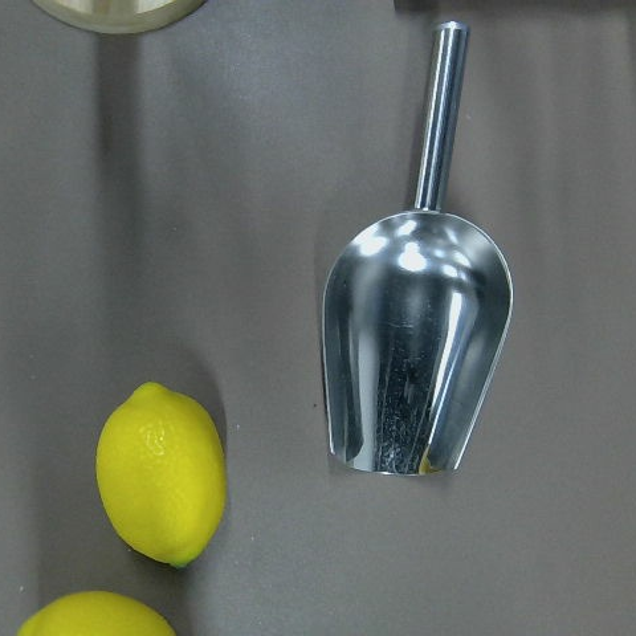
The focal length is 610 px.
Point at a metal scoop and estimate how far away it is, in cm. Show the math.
Pixel: (416, 343)
Edges: (361, 232), (512, 281)
Span in the image = √((512 - 361)² + (281 - 232)²) = 159 px
Real span ≈ 8.1 cm
Depth = focal length × real span / span in the image = 610 × 8.1 / 159 = 31.1 cm
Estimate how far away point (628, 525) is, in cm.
34.9
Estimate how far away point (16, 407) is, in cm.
35.2
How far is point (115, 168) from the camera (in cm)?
35.6
